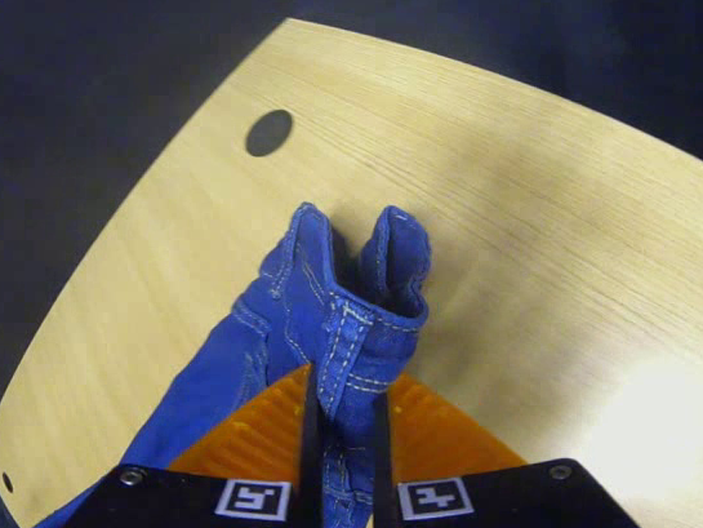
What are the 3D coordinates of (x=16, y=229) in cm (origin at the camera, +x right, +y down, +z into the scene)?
(-37.1, -2.5, 34.6)

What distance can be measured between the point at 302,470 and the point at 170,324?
282 mm

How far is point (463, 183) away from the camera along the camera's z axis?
10.37 inches

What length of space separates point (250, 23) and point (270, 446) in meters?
0.484

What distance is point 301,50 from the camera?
40.0 centimetres

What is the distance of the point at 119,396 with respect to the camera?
33.1 centimetres

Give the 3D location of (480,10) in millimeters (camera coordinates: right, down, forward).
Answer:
(189, -392, 454)

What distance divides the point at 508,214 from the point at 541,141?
0.067m

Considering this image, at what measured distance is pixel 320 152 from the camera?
32.8cm

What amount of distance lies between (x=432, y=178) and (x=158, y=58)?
31.8 centimetres

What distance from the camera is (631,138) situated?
21.9cm

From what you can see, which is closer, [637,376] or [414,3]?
[637,376]

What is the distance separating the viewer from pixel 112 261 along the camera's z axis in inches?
16.20

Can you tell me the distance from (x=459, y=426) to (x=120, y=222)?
454mm

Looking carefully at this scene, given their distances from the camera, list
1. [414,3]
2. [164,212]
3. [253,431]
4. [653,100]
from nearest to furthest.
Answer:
1. [253,431]
2. [164,212]
3. [414,3]
4. [653,100]

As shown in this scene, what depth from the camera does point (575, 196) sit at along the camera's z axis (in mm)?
226

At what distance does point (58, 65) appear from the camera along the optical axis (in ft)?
0.865

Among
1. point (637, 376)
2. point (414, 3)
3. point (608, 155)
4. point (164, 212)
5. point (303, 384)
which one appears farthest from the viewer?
point (414, 3)

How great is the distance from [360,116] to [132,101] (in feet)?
0.819

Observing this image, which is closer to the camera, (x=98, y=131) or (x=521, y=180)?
(x=521, y=180)

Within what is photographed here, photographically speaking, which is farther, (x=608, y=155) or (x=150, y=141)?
(x=150, y=141)

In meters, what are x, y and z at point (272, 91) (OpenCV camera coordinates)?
(-0.083, -0.204, 0.391)

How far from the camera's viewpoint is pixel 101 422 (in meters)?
0.331
